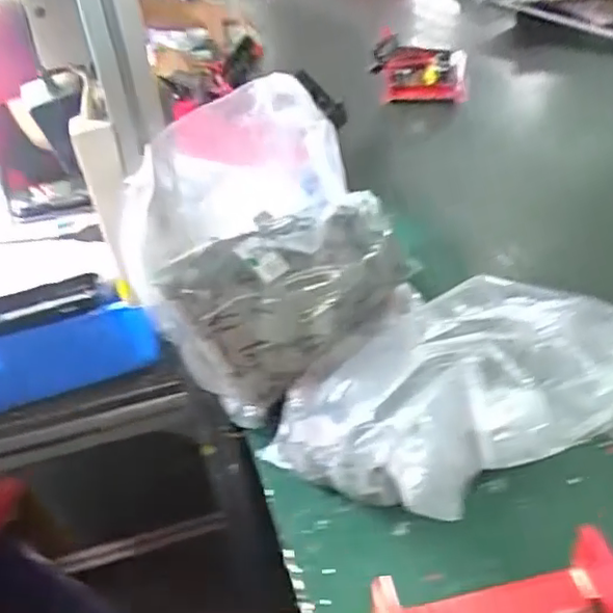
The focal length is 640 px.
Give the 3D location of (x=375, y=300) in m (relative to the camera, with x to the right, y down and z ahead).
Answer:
(0.065, -0.005, 0.603)

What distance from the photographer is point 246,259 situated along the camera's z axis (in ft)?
1.80

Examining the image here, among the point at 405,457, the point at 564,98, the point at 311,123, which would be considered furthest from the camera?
the point at 564,98

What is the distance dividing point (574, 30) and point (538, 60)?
0.17 m

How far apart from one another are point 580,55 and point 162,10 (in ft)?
3.08

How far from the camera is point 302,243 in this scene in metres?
0.58

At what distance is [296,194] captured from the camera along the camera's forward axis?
2.281 ft

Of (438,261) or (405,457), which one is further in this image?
(438,261)

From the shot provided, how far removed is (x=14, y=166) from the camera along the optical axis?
4.013 feet

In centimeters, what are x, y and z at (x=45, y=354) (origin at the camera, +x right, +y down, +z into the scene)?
(-24.7, 4.6, 60.6)

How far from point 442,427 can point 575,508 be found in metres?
0.14

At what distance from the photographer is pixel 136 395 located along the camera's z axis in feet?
2.10

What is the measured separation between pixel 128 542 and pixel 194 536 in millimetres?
118

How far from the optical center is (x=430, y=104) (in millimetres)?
1209

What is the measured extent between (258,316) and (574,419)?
26.4 centimetres

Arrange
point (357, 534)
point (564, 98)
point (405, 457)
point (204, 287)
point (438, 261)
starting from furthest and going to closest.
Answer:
point (564, 98)
point (438, 261)
point (204, 287)
point (357, 534)
point (405, 457)

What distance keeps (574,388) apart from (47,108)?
443 mm

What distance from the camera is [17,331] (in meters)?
0.58

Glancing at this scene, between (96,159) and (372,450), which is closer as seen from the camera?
(372,450)

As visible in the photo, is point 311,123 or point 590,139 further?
point 590,139

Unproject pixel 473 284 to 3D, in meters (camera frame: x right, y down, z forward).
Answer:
(0.135, -0.018, 0.520)

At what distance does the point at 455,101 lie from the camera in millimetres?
1185

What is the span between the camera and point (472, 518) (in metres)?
0.48
